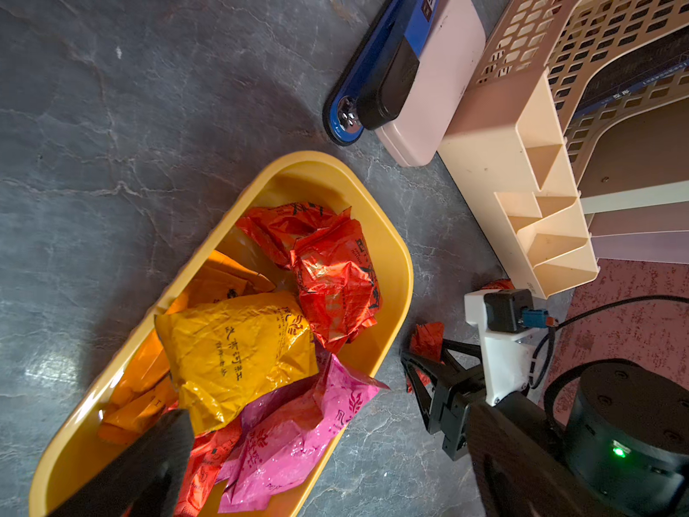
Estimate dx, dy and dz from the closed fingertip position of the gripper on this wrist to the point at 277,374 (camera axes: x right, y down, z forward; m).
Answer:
(-0.039, 0.021, 0.092)

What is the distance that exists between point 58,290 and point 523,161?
373 millimetres

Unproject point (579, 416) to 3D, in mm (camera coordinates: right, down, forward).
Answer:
(148, 93, 191)

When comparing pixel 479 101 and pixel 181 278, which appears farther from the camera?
pixel 479 101

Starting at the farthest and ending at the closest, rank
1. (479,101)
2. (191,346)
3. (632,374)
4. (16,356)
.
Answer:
1. (479,101)
2. (632,374)
3. (16,356)
4. (191,346)

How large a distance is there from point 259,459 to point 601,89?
1.646ft

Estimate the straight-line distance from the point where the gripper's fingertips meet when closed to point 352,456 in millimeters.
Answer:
289

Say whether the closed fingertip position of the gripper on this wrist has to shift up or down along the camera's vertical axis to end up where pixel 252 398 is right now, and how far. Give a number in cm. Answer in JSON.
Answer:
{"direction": "down", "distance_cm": 2.5}

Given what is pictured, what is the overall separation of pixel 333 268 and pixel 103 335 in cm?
15.3

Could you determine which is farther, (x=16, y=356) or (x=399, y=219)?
(x=399, y=219)

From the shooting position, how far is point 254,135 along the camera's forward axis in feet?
0.711

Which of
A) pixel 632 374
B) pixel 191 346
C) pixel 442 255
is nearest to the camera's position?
pixel 191 346

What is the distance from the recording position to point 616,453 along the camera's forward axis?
172 mm

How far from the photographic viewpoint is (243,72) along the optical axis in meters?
0.206

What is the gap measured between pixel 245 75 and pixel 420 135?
163mm

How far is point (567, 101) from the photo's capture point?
0.340 m

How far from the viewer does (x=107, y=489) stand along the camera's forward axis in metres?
0.062

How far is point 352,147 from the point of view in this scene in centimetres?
27.2

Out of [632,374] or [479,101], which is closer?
[632,374]

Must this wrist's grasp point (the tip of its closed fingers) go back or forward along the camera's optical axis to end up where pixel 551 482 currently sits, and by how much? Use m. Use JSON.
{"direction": "back", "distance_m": 0.029}

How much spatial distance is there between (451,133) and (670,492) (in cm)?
28.6

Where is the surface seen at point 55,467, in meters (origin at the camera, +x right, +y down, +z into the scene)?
(-0.130, 0.088, 0.124)

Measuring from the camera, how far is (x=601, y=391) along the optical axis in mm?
190

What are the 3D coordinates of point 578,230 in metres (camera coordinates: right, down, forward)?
(0.313, -0.036, 0.406)

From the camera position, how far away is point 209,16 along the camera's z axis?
18.8cm

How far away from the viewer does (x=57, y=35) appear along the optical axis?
0.483 ft

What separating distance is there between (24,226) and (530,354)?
0.380 metres
